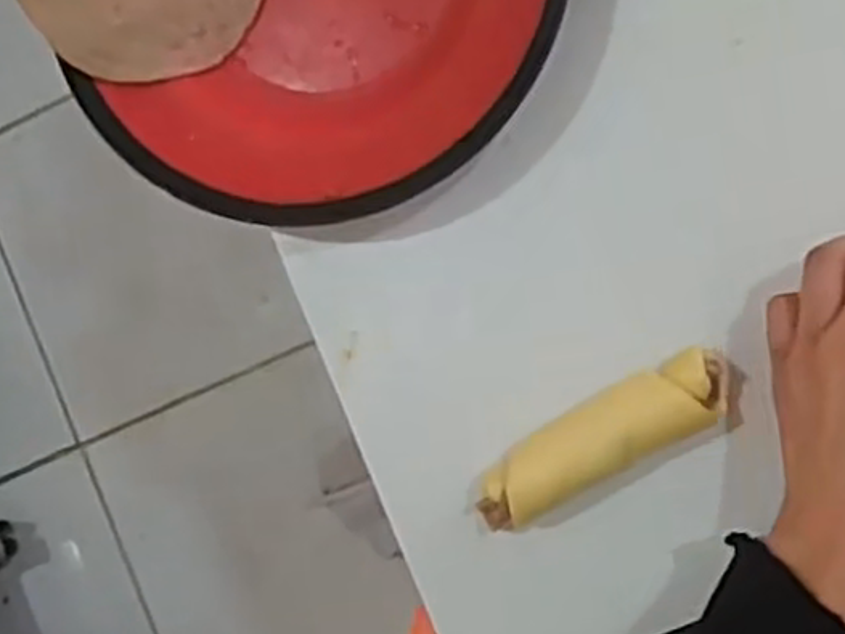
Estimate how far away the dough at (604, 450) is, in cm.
43.5
